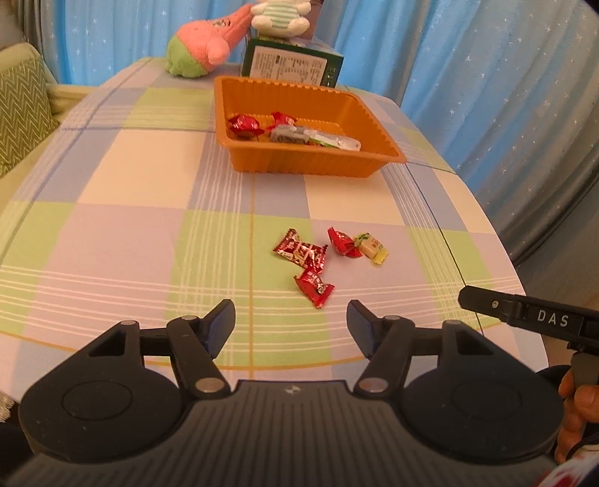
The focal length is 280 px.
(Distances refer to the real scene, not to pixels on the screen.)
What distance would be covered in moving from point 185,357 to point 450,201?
0.52 metres

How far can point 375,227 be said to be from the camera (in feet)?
1.18

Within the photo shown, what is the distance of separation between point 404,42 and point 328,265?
0.78m

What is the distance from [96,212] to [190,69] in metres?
0.42

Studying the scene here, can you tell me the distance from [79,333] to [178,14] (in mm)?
970

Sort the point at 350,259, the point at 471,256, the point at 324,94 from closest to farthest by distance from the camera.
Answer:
1. the point at 350,259
2. the point at 471,256
3. the point at 324,94

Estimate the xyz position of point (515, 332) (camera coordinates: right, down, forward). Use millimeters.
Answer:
(330, 140, 297)

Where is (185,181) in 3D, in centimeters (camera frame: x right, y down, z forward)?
(-13.4, -7.1, 32.9)

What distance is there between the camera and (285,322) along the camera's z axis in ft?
0.81

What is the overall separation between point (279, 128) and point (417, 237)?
0.24 meters

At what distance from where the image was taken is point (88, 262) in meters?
0.23

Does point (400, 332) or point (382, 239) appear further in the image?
point (382, 239)

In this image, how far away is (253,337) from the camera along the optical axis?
0.23m

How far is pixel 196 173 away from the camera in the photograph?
343 millimetres

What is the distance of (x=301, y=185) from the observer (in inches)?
14.89

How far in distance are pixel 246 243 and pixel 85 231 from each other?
18.4 cm

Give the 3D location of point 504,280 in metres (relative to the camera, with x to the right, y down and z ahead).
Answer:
(0.352, 0.072, 0.360)

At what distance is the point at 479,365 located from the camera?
0.06m

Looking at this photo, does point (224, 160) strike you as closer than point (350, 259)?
No

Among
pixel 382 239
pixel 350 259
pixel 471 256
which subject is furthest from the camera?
pixel 471 256

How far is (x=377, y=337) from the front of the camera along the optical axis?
0.314ft

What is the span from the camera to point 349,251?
30.4 cm
